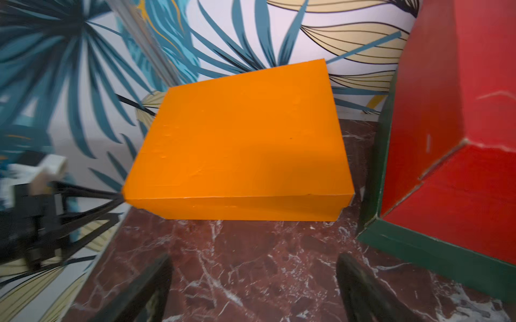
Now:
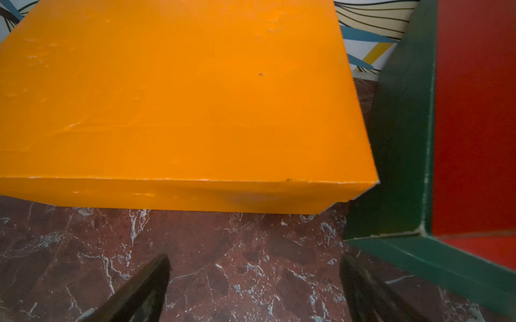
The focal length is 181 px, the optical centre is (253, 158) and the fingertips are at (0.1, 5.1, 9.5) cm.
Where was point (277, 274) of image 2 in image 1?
[310, 261]
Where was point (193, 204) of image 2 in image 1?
[253, 214]
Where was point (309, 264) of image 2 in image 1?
[332, 255]
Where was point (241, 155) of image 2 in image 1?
[283, 183]
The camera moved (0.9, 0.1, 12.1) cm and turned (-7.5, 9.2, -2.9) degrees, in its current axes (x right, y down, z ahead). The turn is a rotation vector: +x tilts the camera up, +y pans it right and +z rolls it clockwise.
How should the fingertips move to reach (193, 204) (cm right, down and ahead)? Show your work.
In image 1: (253, 214)
Lens distortion: small
Without the rotation = (253, 214) rotated by (7.5, -9.2, 2.9) degrees = (222, 189)
Shift in x = 222 − 193 = 29 px
Pixels from centre = 222 − 253 = -31 px
Depth = (focal length × move right − pixels from centre × move ahead) / shift = (181 × 0.9 − (-31) × 12.1) / 29 = (162.9 − (-375.1)) / 29 = 538 / 29 = 18.6 cm
Right of the camera ≈ -6.2 cm
Down from the camera ≈ 4.4 cm
From the fingertips = (right, down, depth) − fingertips = (-6.2, 4.4, 18.6) − (0.1, 5.1, 9.5) = (-6.3, -0.7, 9.1) cm
Would the fingertips close on that exact spot? no
